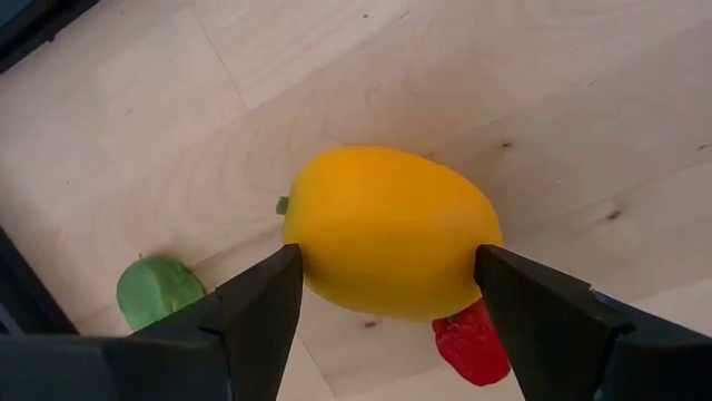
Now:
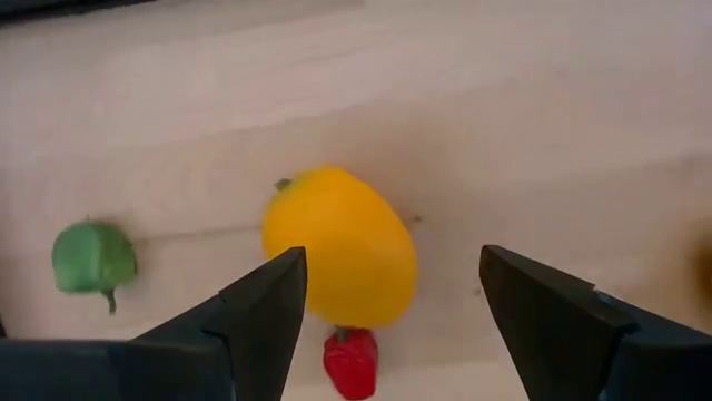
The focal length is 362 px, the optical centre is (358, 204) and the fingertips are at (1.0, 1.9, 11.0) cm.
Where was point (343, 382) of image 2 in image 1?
[465, 366]
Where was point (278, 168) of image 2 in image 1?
[307, 146]
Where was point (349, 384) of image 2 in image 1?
[474, 368]
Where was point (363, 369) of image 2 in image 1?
[487, 347]
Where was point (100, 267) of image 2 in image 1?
[166, 302]
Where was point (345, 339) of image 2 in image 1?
[456, 318]
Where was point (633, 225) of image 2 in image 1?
out of view
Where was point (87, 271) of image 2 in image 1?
[156, 309]
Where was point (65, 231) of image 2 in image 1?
[122, 277]
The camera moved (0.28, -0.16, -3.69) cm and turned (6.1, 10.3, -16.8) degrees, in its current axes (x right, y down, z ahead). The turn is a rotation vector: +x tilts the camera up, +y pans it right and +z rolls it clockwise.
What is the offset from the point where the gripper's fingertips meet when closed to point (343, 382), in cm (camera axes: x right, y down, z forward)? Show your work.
In image 1: (465, 366)
Lens distortion: small
Corrected for the turn = (465, 366) rotated by (-6.1, -10.3, 16.8) degrees = (344, 425)
Shift in y = 425 − 382 = 43 px
Pixels from centre = 425 − 204 = 221 px
Depth = (focal length × move down − pixels from centre × move ahead) ÷ shift = (362 × (-0.16) − 221 × (-3.69)) ÷ 43 = (-57.92 − (-815.49)) ÷ 43 = 757.57 ÷ 43 = 17.6 cm
Right of the camera = (x − centre x) × depth ÷ focal length = (343 − 358) × 17.6 ÷ 362 = -0.7 cm
Down from the camera = (y − centre y) × depth ÷ focal length = (382 − 204) × 17.6 ÷ 362 = 8.7 cm
From the fingertips = (right, down, depth) − fingertips = (-0.7, 8.7, 17.6) − (1.0, 1.9, 11.0) = (-1.7, 6.8, 6.6) cm
Between the fingers? no
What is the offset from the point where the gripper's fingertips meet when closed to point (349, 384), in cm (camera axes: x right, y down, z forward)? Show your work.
In image 1: (474, 368)
Lens distortion: small
Corrected for the turn = (474, 368) rotated by (-6.1, -10.3, 16.8) degrees = (352, 429)
Shift in y = 429 − 384 = 45 px
Pixels from centre = 429 − 204 = 225 px
Depth = (focal length × move down − pixels from centre × move ahead) ÷ shift = (362 × (-0.16) − 225 × (-3.69)) ÷ 45 = (-57.92 − (-830.25)) ÷ 45 = 772.33 ÷ 45 = 17.2 cm
Right of the camera = (x − centre x) × depth ÷ focal length = (349 − 358) × 17.2 ÷ 362 = -0.4 cm
Down from the camera = (y − centre y) × depth ÷ focal length = (384 − 204) × 17.2 ÷ 362 = 8.6 cm
From the fingertips = (right, down, depth) − fingertips = (-0.4, 8.6, 17.2) − (1.0, 1.9, 11.0) = (-1.4, 6.7, 6.2) cm
Between the fingers? no
